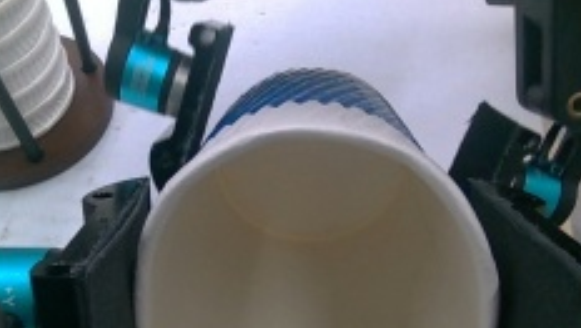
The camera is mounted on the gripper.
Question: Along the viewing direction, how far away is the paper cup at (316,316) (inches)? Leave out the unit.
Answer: 5.0

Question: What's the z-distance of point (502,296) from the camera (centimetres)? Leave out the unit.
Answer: 8.6

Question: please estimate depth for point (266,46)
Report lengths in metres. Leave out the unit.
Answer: 0.340

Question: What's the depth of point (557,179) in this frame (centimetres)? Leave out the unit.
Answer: 13.0

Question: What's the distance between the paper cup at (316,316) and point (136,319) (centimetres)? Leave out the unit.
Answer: 5.2

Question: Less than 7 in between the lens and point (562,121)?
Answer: Yep

